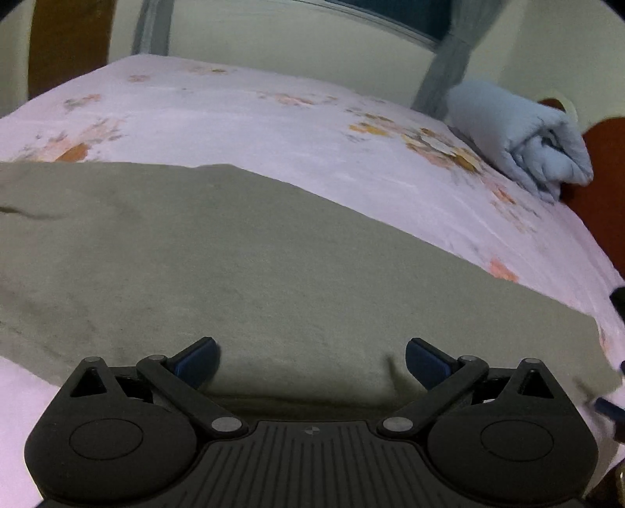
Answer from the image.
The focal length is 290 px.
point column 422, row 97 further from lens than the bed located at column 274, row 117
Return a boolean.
True
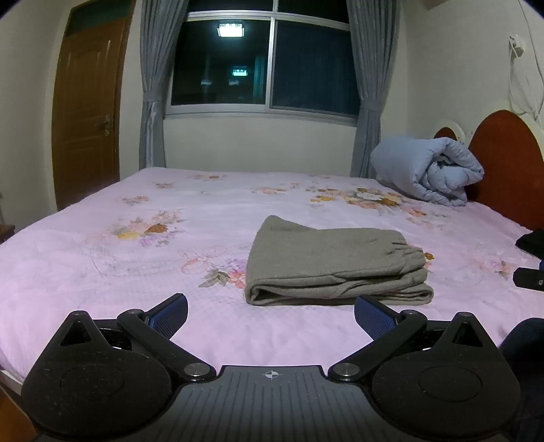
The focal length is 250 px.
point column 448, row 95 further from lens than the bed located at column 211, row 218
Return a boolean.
True
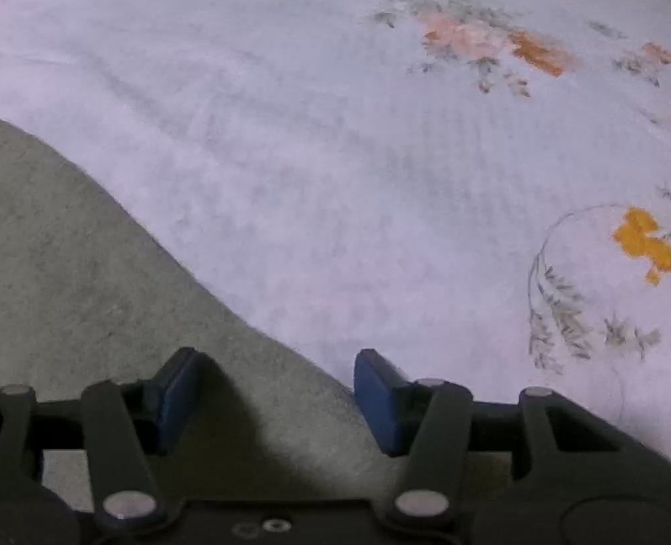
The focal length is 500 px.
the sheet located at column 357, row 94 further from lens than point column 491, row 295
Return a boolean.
True
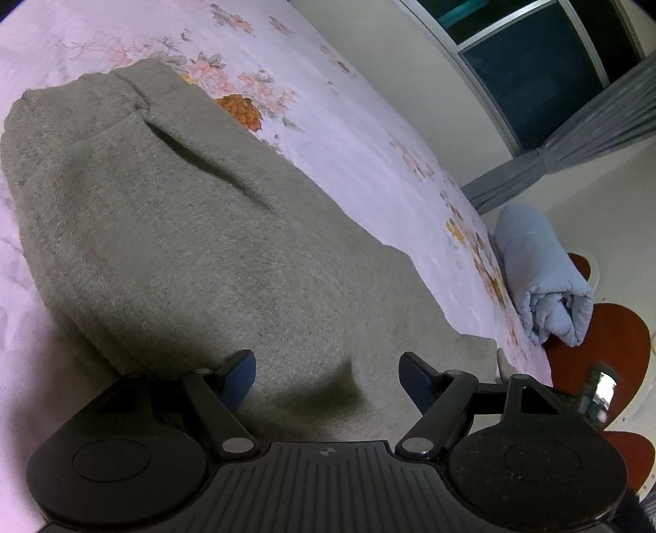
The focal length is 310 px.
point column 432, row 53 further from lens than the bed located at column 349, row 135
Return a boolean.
True
